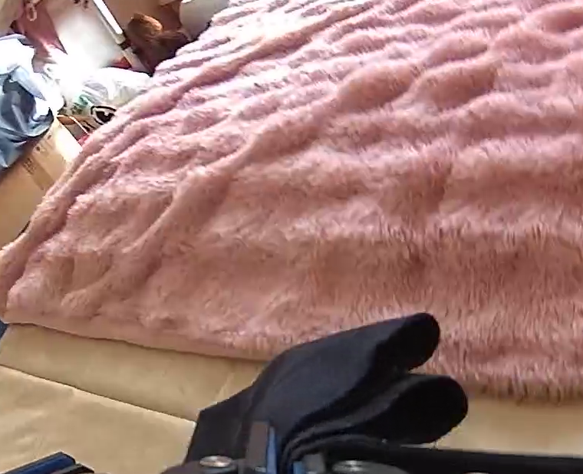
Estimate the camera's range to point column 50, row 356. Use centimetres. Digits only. 63.6
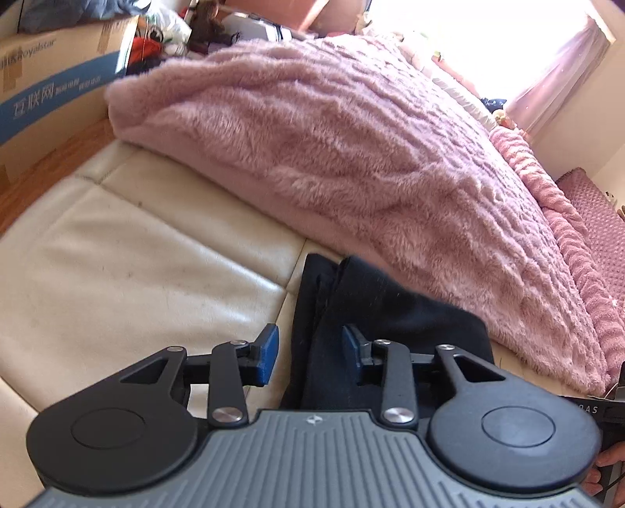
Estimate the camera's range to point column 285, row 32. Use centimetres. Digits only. 108.9
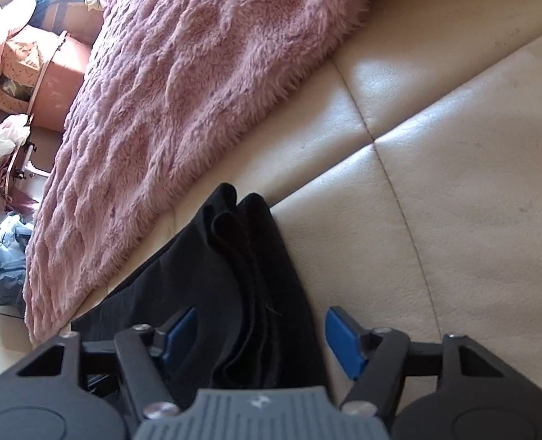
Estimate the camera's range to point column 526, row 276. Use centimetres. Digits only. 9.7
